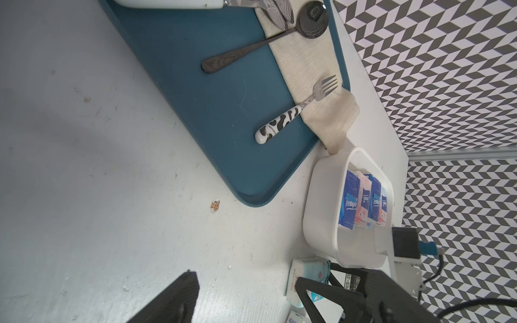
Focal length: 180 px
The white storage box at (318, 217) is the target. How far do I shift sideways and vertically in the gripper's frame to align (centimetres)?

You'd move 6.8 cm right and 8.4 cm down.

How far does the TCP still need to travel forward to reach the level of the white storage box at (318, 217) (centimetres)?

About 14.0 cm.

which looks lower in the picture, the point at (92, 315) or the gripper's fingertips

In the picture, the point at (92, 315) appears lower than the gripper's fingertips.

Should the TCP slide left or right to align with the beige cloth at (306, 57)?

I'd say right.

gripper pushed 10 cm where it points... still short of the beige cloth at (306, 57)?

yes

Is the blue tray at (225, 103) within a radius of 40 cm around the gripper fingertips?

yes

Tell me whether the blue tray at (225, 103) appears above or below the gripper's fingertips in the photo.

In the photo, the blue tray at (225, 103) is above the gripper's fingertips.

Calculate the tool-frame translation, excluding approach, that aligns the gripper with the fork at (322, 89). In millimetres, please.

In the gripper frame, pointing the fingers straight at the fork at (322, 89) calls for a shift of 83 mm right and 66 mm up.

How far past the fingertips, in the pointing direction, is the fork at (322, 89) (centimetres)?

24.9 cm from the fingertips.

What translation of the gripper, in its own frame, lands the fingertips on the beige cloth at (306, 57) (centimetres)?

The gripper should go 5.2 cm right, 10.6 cm up and 24.4 cm forward.

